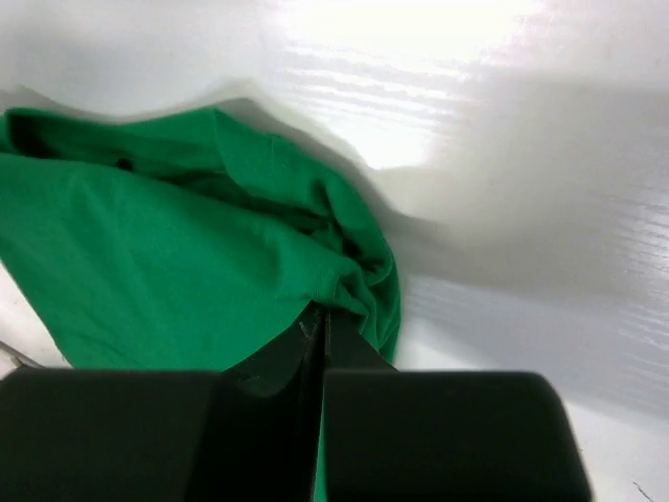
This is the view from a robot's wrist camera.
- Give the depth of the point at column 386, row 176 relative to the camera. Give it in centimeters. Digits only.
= 13.1
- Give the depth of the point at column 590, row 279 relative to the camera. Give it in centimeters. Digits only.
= 11.8
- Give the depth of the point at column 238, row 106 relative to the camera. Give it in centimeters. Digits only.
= 14.2
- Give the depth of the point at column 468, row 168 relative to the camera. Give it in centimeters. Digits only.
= 11.7
